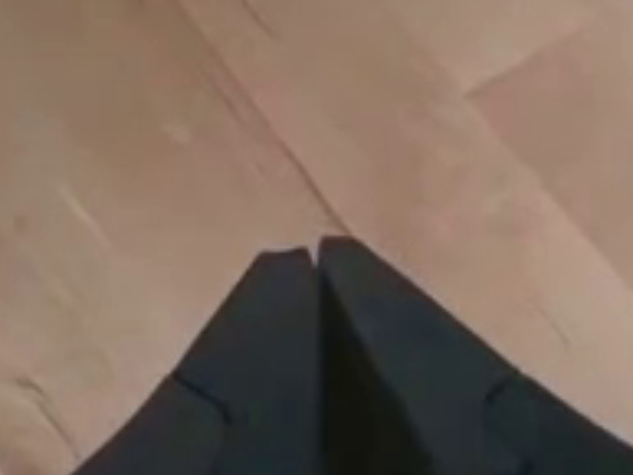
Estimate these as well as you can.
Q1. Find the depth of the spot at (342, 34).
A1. 0.273 m

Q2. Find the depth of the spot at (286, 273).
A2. 0.095 m

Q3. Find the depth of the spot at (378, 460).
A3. 0.079 m

